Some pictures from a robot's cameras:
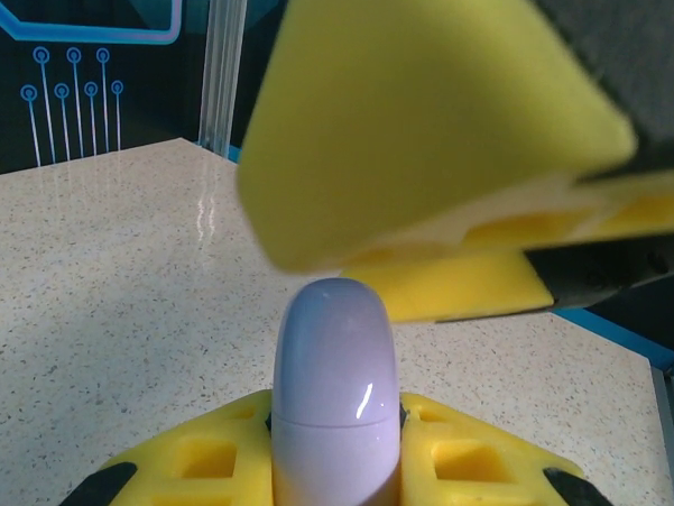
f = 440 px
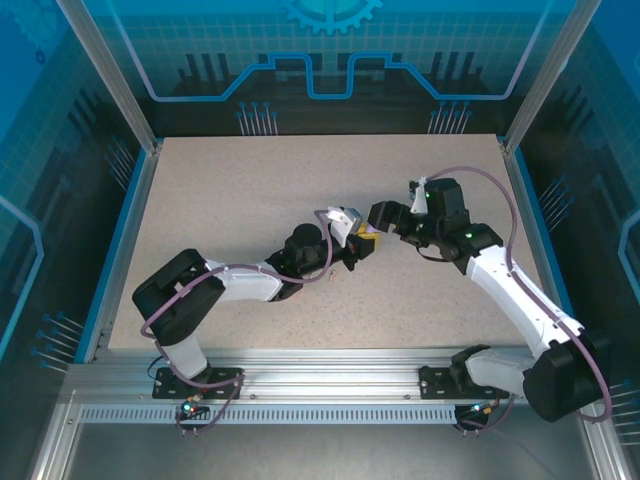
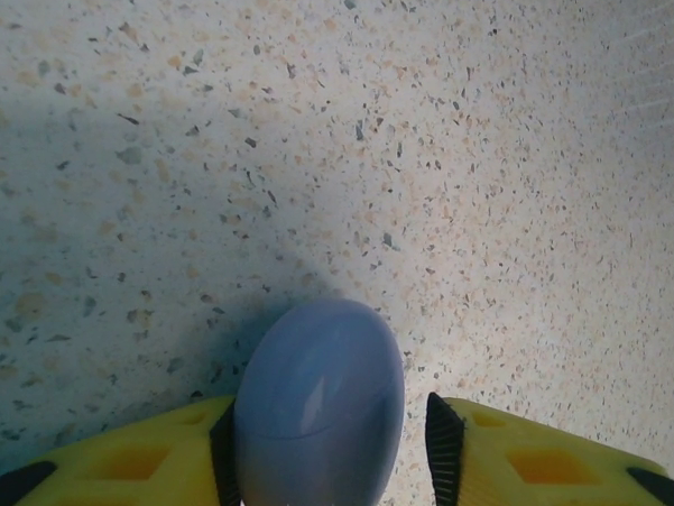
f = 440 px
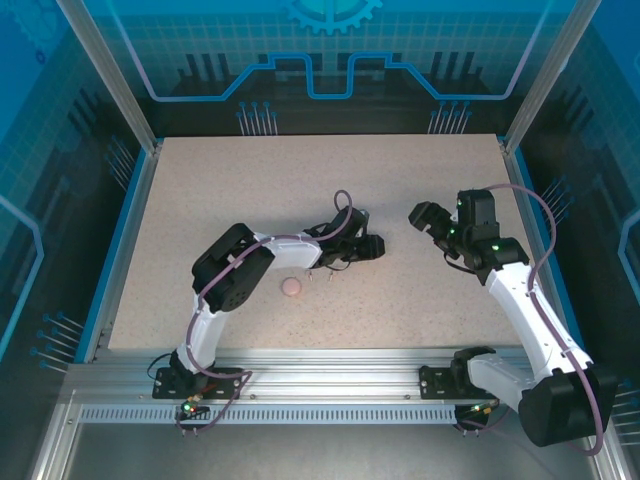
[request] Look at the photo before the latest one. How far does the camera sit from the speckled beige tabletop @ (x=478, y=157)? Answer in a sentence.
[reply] I'd say 15.8 cm.
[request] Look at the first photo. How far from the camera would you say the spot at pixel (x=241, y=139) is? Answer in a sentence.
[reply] The camera is 73.3 cm from the spot at pixel (x=241, y=139).
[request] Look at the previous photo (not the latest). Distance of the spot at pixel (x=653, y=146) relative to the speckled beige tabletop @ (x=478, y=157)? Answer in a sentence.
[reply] I'd say 19.2 cm.
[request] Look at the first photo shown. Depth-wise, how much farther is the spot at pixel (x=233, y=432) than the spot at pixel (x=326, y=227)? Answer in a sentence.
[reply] I'd say 2.7 cm.
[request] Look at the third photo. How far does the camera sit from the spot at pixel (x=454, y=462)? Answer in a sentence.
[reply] The spot at pixel (x=454, y=462) sits about 7.6 cm away.
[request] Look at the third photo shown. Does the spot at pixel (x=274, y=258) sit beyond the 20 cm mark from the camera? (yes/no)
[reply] no
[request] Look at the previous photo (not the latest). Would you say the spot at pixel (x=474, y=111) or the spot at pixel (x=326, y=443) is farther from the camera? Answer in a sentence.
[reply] I think the spot at pixel (x=474, y=111).
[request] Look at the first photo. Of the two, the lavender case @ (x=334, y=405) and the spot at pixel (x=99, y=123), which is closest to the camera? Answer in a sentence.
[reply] The lavender case @ (x=334, y=405) is closer.
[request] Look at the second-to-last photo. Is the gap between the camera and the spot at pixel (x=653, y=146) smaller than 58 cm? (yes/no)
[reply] yes
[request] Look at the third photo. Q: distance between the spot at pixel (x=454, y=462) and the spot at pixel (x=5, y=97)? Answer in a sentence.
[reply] I get 10.1 cm.
